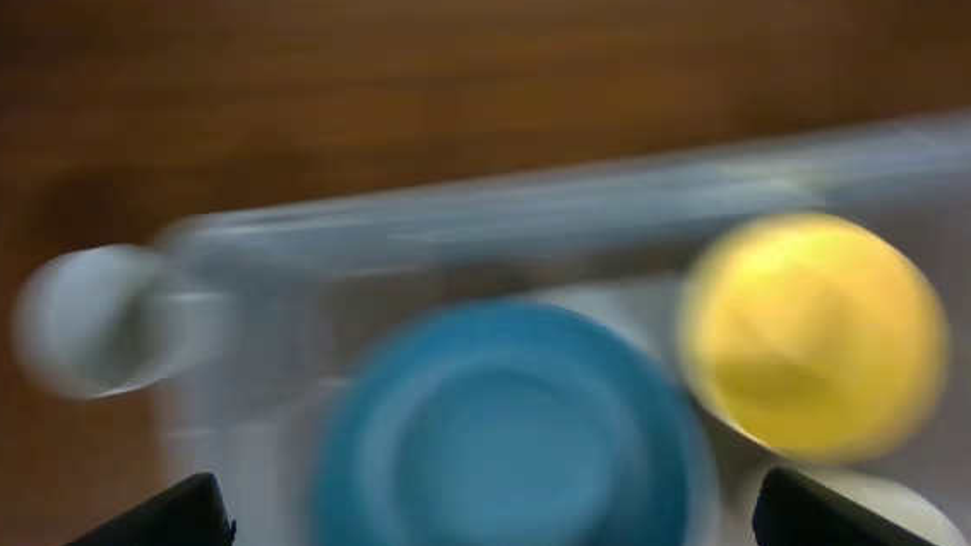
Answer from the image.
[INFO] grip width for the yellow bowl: 12.0 centimetres.
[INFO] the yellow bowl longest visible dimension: 17.3 centimetres.
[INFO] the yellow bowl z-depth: 32.0 centimetres.
